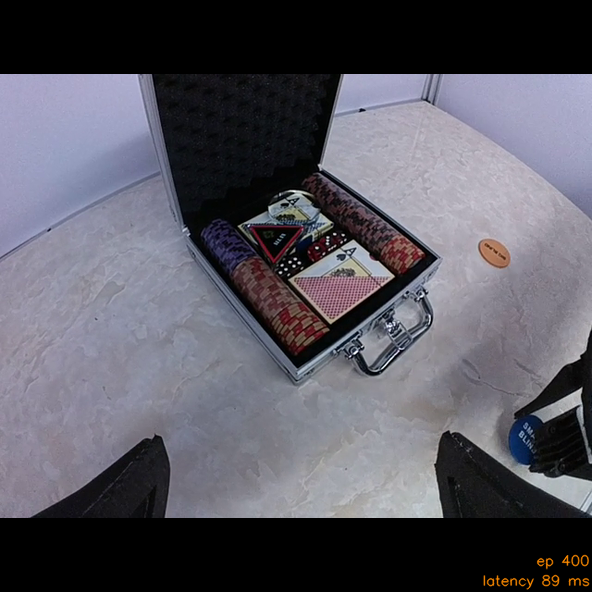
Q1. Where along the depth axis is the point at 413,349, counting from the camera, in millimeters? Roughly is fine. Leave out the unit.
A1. 307

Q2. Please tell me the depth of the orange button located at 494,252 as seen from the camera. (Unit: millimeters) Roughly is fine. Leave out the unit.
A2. 378

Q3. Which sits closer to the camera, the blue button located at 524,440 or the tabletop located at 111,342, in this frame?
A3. blue button

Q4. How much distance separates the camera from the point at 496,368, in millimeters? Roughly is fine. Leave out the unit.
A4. 292

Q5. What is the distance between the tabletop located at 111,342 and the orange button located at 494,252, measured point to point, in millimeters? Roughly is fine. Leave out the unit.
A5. 477

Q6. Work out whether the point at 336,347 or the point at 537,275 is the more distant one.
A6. point at 537,275

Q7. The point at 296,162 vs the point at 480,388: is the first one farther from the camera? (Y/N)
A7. Y

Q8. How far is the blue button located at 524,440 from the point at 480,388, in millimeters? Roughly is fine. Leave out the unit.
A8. 72

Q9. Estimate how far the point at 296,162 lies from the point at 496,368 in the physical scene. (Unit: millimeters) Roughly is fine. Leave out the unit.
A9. 336

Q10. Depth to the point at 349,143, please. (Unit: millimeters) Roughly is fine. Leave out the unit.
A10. 521

